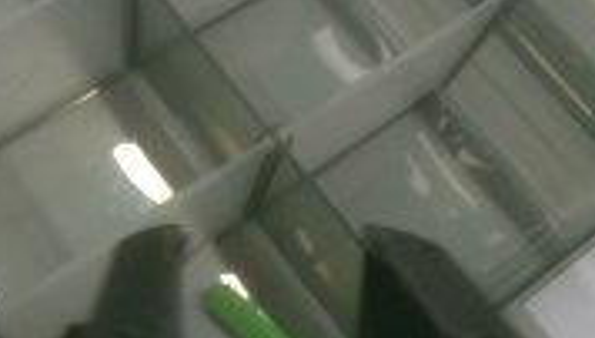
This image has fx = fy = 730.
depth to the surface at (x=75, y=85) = 0.167m
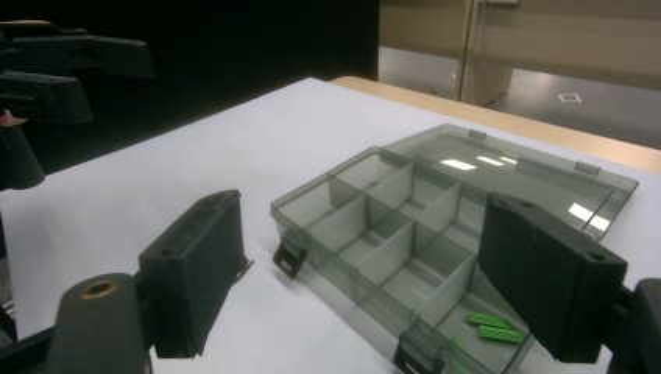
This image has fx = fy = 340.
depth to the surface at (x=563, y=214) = 0.289m
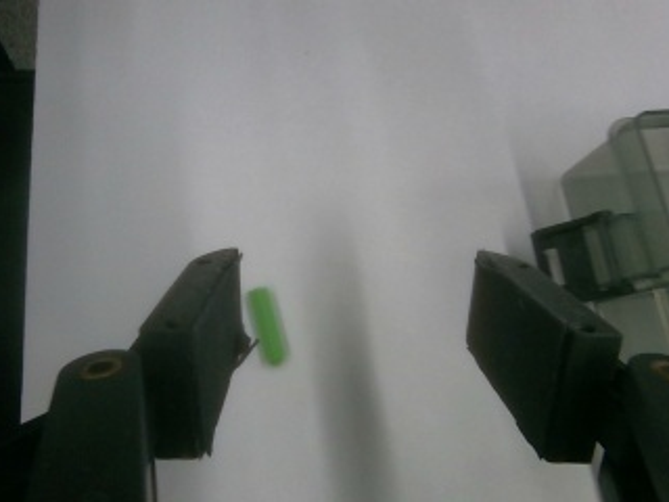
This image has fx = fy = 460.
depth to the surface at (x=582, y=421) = 0.073m
